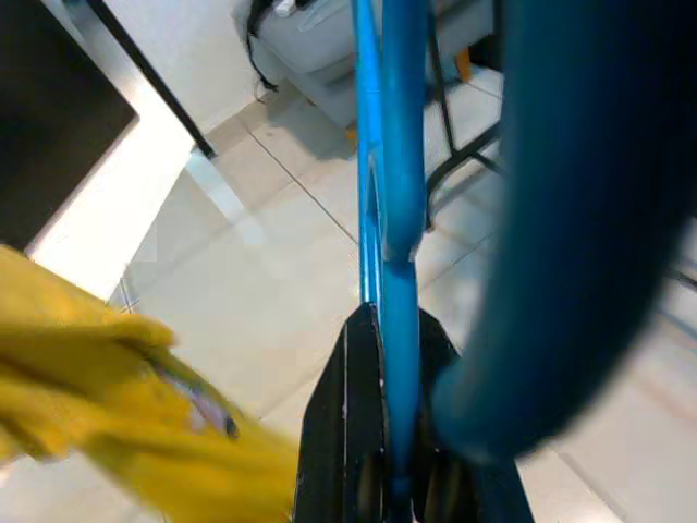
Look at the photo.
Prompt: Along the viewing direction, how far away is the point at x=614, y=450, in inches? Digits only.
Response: 24.0

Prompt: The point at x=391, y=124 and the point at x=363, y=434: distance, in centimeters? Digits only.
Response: 4.6

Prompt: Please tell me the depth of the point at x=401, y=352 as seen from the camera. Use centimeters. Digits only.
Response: 7.0

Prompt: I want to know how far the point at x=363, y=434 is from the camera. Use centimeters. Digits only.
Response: 6.7

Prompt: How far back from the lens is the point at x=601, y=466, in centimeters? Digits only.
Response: 60.5

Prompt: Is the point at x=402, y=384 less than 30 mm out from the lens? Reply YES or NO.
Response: NO.

